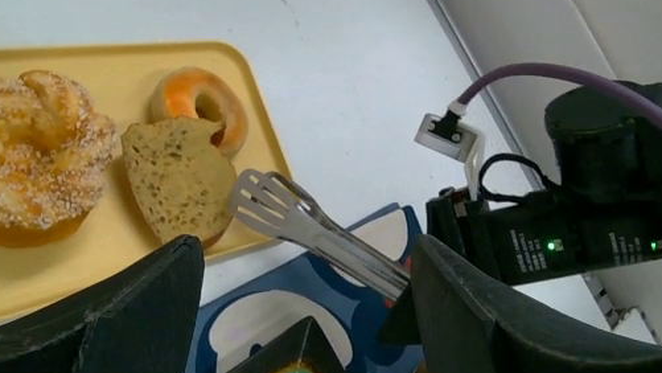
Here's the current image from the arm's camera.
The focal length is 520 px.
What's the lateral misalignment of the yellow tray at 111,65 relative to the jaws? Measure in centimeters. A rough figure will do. left: 19 cm
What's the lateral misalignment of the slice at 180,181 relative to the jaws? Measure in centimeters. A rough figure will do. left: 11 cm
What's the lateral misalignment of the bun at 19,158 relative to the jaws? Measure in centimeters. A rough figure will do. left: 20 cm
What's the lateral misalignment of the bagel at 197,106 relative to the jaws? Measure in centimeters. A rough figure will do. left: 11 cm
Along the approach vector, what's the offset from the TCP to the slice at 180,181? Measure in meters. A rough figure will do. 0.19 m
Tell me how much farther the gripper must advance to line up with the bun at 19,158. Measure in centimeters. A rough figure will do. 15 cm
